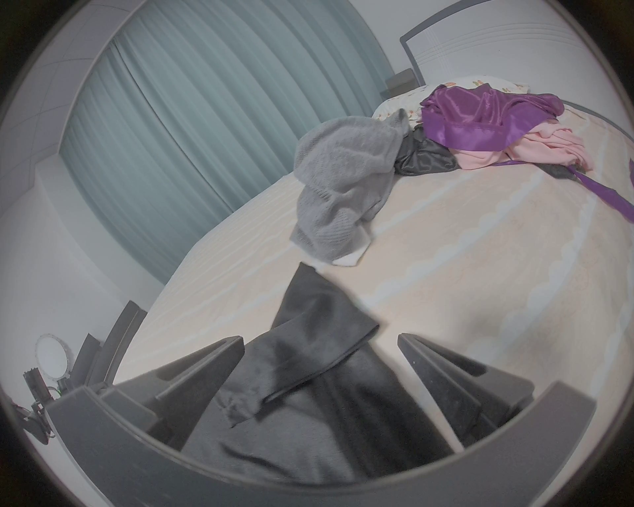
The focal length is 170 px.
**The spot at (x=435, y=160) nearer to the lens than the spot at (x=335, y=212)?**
No

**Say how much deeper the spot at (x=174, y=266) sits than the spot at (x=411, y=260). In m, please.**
1.576

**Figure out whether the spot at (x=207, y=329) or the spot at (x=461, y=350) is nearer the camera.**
spot at (x=461, y=350)

